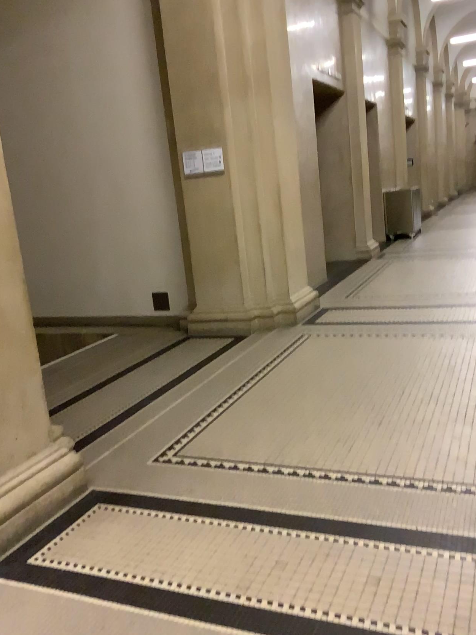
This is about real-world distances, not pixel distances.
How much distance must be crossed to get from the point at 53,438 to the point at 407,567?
5.85 feet

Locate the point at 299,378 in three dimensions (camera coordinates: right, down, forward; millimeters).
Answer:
(445, 442, 4413)

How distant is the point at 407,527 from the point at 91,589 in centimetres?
126

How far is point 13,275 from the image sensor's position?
2.80 m

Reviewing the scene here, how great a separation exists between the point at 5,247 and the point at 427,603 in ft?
7.27

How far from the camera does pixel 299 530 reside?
2545 mm

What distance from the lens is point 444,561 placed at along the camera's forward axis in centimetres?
224

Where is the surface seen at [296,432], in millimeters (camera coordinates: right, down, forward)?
(335, 659, 3493)

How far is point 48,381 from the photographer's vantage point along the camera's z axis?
489cm

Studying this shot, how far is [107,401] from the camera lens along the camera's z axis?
14.4 ft

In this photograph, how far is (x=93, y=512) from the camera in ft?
9.49

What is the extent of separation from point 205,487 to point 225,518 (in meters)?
0.31

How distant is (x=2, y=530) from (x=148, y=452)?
3.24ft

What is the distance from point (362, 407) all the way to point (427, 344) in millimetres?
1434

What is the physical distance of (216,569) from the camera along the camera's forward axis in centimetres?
231

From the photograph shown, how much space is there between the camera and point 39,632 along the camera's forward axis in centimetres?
209

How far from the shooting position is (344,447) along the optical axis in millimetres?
3247

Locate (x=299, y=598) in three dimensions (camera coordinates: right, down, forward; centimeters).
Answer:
(21, 97, 212)
